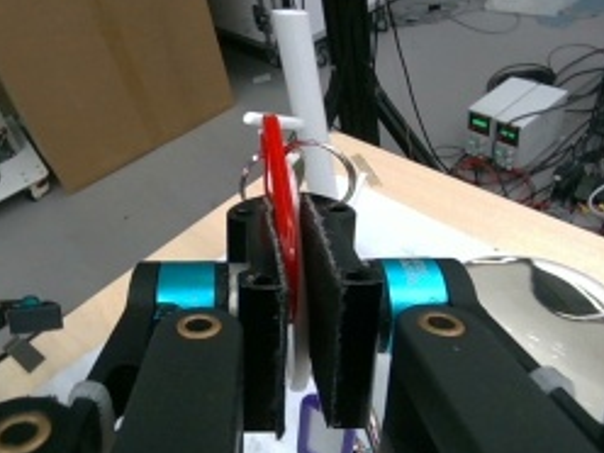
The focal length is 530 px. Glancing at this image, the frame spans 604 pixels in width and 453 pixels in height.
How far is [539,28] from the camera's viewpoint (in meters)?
2.089

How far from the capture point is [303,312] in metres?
0.098

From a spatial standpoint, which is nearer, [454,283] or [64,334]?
[454,283]

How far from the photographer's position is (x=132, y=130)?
180.3 centimetres

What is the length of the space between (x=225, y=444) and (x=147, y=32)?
1.823m

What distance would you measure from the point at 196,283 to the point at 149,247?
4.869 feet

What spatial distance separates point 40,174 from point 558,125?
1.615 meters

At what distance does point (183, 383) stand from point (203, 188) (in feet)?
5.393

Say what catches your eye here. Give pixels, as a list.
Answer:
- red key tag (276,179)
- metal ring (332,159)

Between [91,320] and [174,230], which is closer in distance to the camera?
[91,320]

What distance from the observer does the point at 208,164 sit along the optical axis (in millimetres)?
1769

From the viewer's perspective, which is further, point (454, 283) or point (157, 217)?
point (157, 217)

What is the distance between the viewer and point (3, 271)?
1.527 meters

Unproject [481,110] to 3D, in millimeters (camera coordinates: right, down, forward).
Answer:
(473, -311, 1489)

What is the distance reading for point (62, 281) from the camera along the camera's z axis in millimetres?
1456

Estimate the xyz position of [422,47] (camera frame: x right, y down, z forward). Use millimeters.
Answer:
(466, -706, 2153)

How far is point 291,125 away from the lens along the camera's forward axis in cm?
32.3

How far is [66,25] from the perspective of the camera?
1.504 meters
